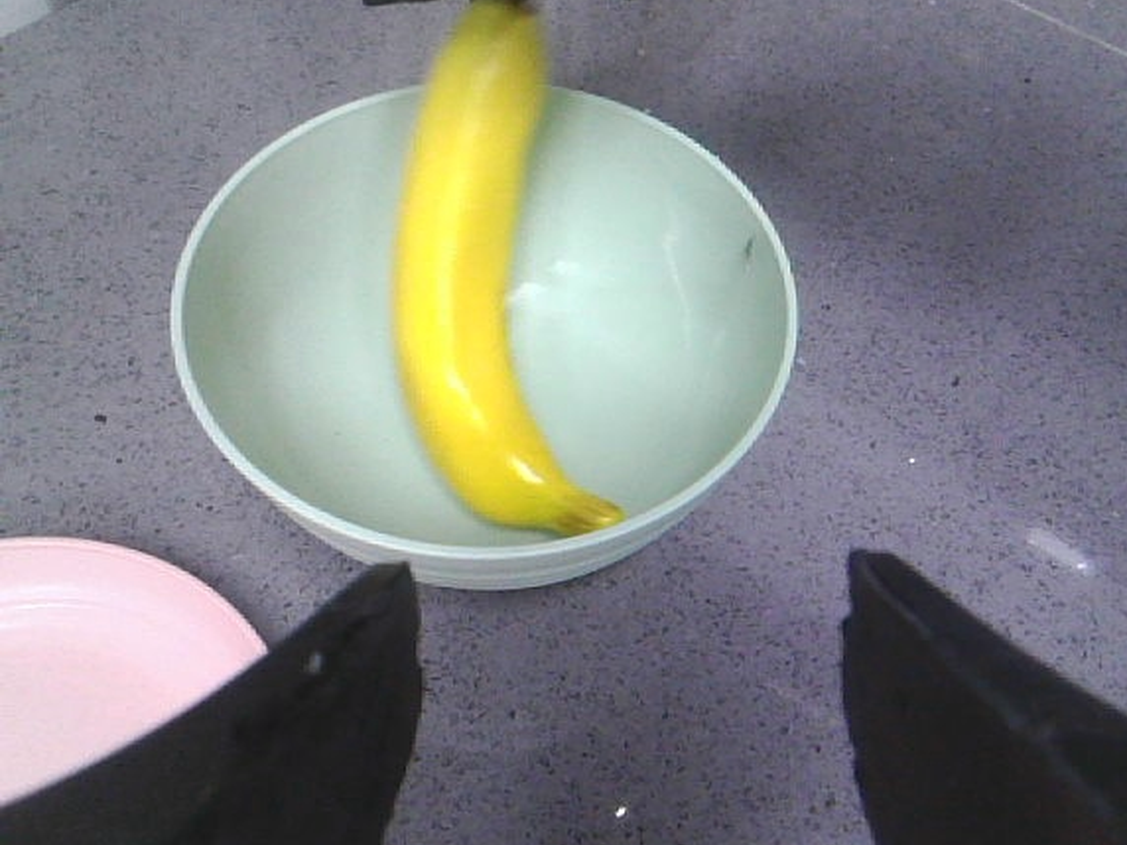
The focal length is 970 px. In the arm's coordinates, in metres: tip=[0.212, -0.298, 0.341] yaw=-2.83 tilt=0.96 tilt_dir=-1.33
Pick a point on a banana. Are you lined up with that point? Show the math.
Banana: pixel (467, 288)
Where the gripper would land if lowered vertically: below the image
Error right in the image ≈ -0.037 m
Error up in the image ≈ 0.178 m
Image right, in the arm's axes = (cos(yaw), sin(yaw)) = (cos(-2.83), sin(-2.83)) = (-0.952, -0.307)
Image up, in the arm's axes = (-sin(yaw), cos(yaw)) = (0.307, -0.952)
Move = error right × image right + error up × image up = -0.037 × (-0.952, -0.307) + 0.178 × (0.307, -0.952) = (0.090, -0.158) m
New position = tip + move = (0.212, -0.298) + (0.090, -0.158) = (0.302, -0.456) m
Length of the move = √(0.090² + (-0.158)²) = 0.182 m
Lined up (within 0.02 m)? 0.182 ≥ 0.02, so no
